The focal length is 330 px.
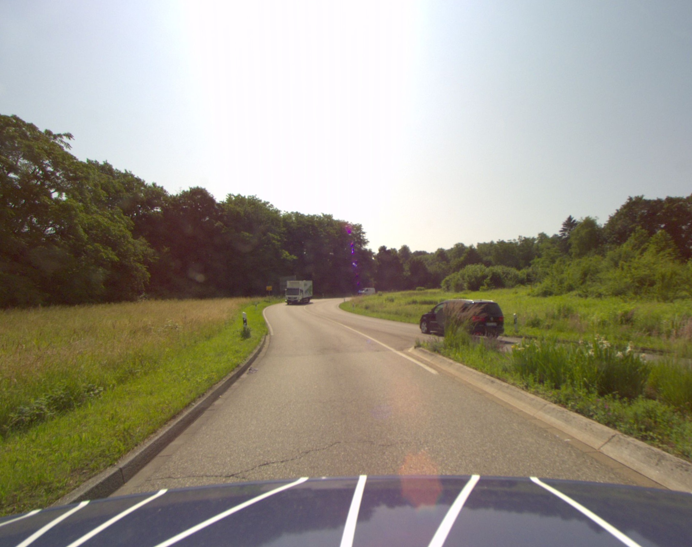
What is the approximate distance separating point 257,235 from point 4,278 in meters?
44.7

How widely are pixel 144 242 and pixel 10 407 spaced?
5936 centimetres

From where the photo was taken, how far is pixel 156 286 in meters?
52.7

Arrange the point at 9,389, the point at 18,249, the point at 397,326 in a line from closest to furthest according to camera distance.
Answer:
the point at 9,389 < the point at 397,326 < the point at 18,249

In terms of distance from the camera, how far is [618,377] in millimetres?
4371

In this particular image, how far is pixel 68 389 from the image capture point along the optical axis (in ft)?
16.1

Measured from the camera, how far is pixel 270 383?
698cm

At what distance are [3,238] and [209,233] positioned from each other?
119 feet

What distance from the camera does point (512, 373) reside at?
592cm

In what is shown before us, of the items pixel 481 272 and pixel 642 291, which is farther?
pixel 481 272

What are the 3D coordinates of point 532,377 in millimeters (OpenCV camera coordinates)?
(3081, 1709, 5155)

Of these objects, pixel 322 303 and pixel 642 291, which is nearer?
pixel 642 291

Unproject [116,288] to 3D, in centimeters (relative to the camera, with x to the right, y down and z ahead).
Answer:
(-2980, 226, 4533)

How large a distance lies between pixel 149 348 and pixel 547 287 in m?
31.8

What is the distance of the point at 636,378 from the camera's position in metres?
4.25

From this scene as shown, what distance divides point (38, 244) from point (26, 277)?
356 centimetres

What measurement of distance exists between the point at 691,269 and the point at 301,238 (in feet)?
229

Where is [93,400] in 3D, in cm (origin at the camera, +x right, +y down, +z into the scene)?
(-411, 209, 549)

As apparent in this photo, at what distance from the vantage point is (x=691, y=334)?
397 centimetres

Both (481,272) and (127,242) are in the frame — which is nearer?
(127,242)

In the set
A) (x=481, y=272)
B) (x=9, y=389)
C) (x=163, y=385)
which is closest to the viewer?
(x=9, y=389)

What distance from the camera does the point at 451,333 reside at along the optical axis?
9.16m

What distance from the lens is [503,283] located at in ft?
155
